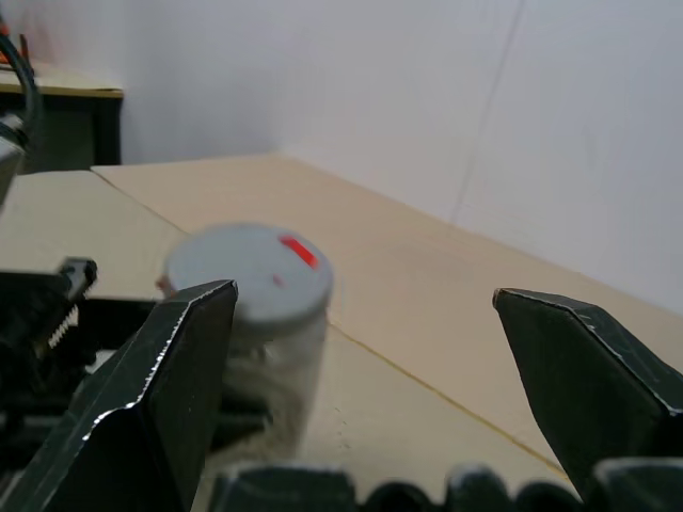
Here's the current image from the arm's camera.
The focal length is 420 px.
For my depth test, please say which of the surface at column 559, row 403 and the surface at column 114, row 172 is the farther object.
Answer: Farther: the surface at column 114, row 172
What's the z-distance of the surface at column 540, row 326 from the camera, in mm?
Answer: Approximately 83 mm.
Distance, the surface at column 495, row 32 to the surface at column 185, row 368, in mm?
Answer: Somewhere around 745 mm.
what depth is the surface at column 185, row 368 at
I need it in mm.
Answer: Depth: 67 mm.
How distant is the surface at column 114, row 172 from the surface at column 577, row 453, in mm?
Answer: About 708 mm, straight-line.
